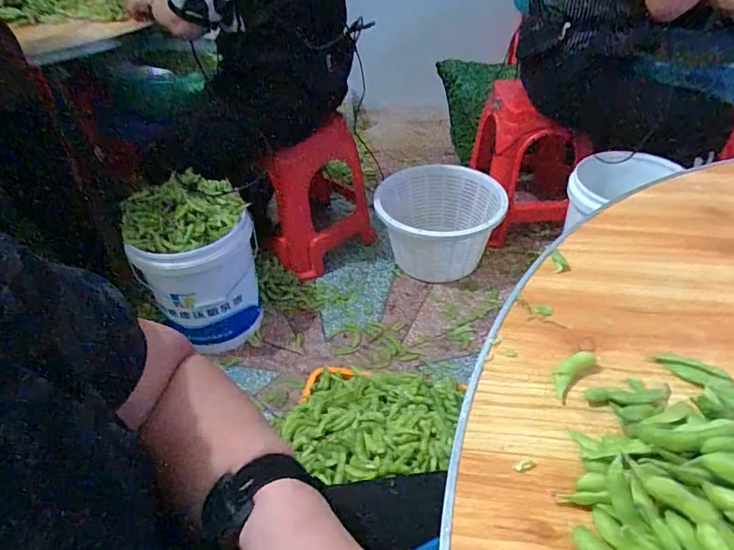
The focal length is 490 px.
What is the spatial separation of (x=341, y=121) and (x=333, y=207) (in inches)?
12.09

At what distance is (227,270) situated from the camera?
1.165 m

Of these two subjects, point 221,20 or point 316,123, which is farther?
point 316,123

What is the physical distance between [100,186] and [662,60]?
4.758ft

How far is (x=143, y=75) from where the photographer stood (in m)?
1.299

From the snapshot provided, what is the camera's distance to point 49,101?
3.998ft

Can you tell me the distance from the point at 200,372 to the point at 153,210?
0.967 metres

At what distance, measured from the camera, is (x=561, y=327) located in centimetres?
41.5

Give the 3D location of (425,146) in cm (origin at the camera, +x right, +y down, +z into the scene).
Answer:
(26.5, -58.6, 224.2)

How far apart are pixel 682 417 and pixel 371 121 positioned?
7.223 feet

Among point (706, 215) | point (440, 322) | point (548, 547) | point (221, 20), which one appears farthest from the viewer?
point (440, 322)

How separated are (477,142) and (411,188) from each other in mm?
285

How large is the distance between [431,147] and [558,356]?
193.9 centimetres

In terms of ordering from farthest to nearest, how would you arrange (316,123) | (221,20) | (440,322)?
(316,123), (440,322), (221,20)

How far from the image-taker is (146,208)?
119.2 cm

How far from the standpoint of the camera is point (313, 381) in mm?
1026

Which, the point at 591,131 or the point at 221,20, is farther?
the point at 591,131

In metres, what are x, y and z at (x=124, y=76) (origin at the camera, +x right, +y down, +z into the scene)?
(-0.642, -0.526, 1.302)

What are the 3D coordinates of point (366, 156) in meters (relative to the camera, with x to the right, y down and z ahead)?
(-0.001, -0.494, 2.048)

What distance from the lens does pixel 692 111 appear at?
4.654 ft

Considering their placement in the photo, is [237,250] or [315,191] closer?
[237,250]

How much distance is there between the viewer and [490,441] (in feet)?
1.117

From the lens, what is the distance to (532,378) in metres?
0.377
